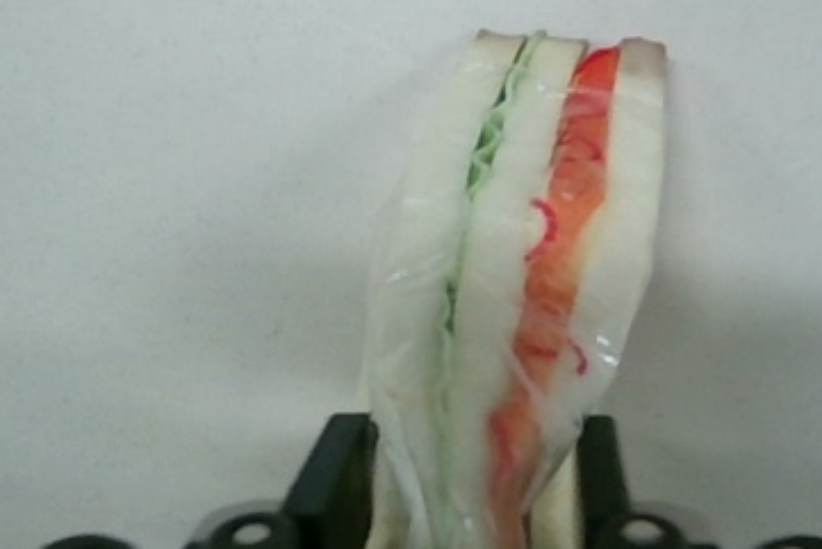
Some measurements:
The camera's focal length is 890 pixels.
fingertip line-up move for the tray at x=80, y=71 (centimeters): 10.0 to the left; 6.8 up
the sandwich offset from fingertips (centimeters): 0.7 to the right; 3.1 up; 0.3 back
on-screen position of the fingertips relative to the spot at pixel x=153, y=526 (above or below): above
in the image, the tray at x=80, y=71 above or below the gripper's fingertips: above
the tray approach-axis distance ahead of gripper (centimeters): 6.4
